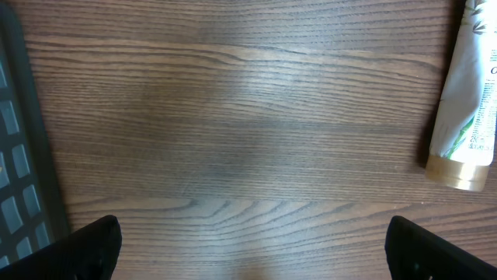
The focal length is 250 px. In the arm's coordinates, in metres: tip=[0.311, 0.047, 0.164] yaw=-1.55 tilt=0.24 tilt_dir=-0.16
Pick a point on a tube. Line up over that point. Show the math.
Tube: pixel (461, 146)
Where the gripper would land: (241, 137)
Error right in the image ≈ 0.209 m
Error up in the image ≈ -0.002 m
Image right, in the arm's axes = (cos(yaw), sin(yaw)) = (cos(-1.55), sin(-1.55)) = (0.021, -1.000)
Image up, in the arm's axes = (-sin(yaw), cos(yaw)) = (1.000, 0.021)
Move = error right × image right + error up × image up = 0.209 × (0.021, -1.000) + (-0.002) × (1.000, 0.021) = (0.002, -0.209) m
New position = tip + move = (0.311, 0.047) + (0.002, -0.209) = (0.313, -0.162) m
Distance to move = √(0.002² + (-0.209)²) = 0.209 m
Lined up already (within 0.02 m)? 0.209 ≥ 0.02, so no
